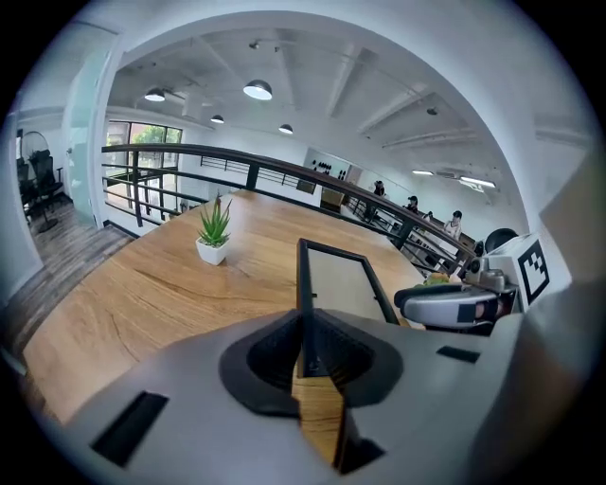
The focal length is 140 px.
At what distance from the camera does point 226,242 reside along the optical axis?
10.21 inches

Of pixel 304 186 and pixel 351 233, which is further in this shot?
pixel 304 186

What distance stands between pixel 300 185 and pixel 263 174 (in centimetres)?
159.5

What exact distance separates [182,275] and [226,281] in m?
0.083

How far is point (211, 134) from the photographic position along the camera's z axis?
442.0cm

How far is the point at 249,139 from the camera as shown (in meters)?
4.845

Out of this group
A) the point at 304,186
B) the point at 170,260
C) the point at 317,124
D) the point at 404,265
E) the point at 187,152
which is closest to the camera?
the point at 170,260

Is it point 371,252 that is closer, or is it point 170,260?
point 170,260

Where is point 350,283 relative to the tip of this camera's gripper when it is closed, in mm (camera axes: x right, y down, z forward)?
(45, -5, 42)

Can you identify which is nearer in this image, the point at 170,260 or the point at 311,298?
the point at 311,298

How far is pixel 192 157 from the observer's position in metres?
4.478

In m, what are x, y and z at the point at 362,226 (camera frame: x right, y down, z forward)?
(0.440, -0.101, 1.023)

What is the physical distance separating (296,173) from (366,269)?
2.743 ft

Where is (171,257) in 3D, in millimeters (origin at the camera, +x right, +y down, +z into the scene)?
(-261, 34, 223)

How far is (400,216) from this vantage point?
3.161 ft

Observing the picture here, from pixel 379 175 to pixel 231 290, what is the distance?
6.490 metres

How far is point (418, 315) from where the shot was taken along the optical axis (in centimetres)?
10.8

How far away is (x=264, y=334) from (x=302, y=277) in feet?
0.233

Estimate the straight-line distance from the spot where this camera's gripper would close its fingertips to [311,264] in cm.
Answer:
5.0

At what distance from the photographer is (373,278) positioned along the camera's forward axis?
15.9 cm

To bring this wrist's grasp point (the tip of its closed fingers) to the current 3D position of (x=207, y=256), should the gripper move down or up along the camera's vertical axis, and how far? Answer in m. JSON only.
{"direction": "up", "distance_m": 0.023}

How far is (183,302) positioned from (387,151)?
21.545 ft

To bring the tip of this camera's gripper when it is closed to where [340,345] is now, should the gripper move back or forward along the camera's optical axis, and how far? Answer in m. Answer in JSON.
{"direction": "back", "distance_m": 0.036}

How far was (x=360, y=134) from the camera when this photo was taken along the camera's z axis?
435.5 centimetres

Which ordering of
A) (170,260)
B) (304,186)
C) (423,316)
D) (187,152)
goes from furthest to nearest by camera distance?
(304,186)
(187,152)
(170,260)
(423,316)

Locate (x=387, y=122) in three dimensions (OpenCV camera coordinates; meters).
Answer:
(2.566, -3.592, 3.228)

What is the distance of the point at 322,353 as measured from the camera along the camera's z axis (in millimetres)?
90
